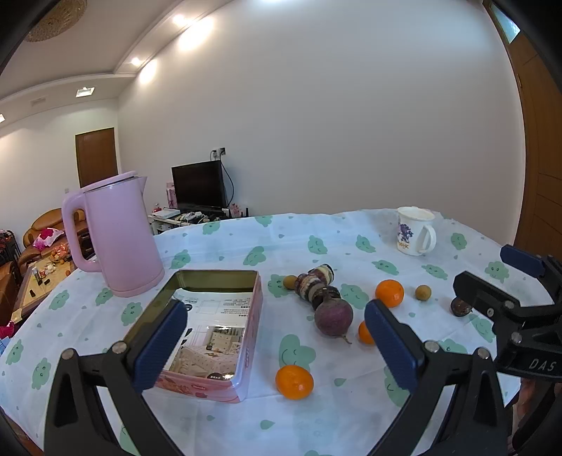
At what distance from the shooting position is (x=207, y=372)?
0.679 feet

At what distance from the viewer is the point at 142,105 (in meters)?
2.293

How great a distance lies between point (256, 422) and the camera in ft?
0.492

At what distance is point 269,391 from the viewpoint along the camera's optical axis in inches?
7.30

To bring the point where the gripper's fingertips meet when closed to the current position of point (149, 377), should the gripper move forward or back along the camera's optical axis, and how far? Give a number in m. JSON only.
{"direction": "back", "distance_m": 0.069}

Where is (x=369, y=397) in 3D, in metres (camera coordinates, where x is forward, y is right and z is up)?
(0.162, 0.097, -0.163)

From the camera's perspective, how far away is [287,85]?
51.27 inches

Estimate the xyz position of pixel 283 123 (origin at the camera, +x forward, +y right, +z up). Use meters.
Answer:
(1.444, 0.061, 0.873)

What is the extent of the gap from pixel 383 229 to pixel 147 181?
324.0 cm

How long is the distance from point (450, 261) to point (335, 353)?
1.233 ft

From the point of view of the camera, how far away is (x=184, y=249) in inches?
18.86

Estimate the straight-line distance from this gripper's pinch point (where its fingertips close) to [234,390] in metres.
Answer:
0.115

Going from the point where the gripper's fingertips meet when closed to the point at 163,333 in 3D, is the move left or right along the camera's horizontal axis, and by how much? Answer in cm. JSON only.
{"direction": "left", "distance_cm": 4.9}

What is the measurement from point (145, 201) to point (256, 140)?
7.672 ft

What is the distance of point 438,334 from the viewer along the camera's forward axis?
215 millimetres

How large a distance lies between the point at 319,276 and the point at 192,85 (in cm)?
239.4

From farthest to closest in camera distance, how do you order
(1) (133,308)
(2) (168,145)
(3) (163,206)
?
(3) (163,206) → (2) (168,145) → (1) (133,308)

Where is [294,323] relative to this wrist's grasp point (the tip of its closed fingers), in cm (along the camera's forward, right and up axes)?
(15.1, 2.7, -8.1)

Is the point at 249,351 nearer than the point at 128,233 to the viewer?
Yes

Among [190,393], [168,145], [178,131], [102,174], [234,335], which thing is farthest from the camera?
[102,174]

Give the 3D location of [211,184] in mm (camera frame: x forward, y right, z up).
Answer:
(1852, -582, 506)

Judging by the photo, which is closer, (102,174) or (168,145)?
(168,145)

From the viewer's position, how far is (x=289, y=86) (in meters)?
1.294

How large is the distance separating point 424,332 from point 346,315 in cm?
12.9

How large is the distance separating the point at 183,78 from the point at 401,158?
7.706 feet

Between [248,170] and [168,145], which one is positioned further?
[168,145]

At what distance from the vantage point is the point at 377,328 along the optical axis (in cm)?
9.0
